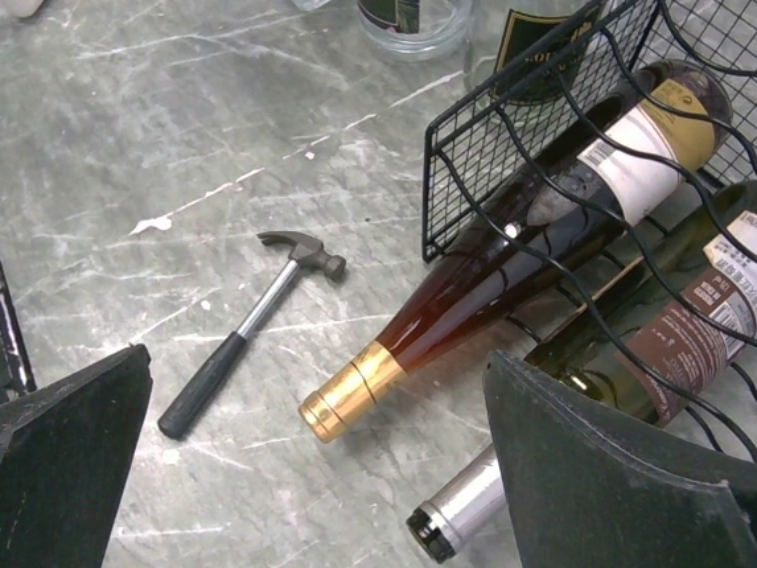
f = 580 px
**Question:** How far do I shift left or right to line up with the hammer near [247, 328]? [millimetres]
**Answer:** Left 55 mm

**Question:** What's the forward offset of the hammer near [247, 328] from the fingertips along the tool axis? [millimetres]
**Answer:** 153 mm

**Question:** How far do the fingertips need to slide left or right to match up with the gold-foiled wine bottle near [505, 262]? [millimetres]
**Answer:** Right 104 mm

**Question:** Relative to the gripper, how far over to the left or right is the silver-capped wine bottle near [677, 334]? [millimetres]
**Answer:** Right 179 mm

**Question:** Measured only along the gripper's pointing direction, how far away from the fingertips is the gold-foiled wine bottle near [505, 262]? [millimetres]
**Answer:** 147 mm

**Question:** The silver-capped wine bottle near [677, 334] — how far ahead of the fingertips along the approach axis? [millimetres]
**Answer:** 89 mm

